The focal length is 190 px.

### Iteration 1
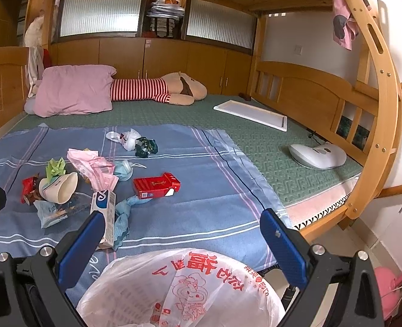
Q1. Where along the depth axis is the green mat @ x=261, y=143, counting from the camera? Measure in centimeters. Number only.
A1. 81.7

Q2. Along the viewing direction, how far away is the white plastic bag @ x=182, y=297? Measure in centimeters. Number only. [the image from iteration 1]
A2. 27.9

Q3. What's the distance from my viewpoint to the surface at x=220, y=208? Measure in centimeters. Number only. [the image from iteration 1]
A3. 42.8


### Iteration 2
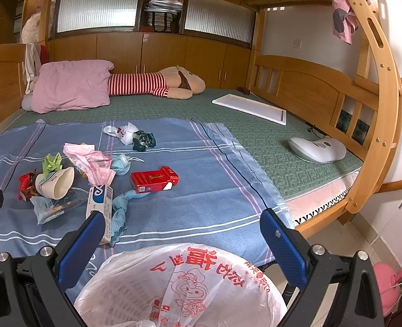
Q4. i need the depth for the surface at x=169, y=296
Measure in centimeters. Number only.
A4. 28.4

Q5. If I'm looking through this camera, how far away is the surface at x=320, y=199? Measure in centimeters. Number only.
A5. 49.6

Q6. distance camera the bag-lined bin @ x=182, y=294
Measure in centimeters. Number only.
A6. 27.8

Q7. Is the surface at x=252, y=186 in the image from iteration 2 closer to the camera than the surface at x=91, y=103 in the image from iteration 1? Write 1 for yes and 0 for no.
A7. 1

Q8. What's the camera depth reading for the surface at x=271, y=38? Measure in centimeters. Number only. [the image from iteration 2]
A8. 137.3

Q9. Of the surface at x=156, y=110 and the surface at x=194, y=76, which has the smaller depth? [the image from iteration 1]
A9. surface at x=156, y=110

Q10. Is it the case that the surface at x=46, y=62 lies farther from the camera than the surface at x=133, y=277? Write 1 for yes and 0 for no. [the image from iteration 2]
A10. 1

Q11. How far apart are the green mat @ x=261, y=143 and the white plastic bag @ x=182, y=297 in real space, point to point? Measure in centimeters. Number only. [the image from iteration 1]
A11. 70.7

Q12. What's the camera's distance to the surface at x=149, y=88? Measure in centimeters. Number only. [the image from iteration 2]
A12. 112.4

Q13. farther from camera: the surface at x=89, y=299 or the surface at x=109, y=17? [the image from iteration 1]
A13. surface at x=109, y=17

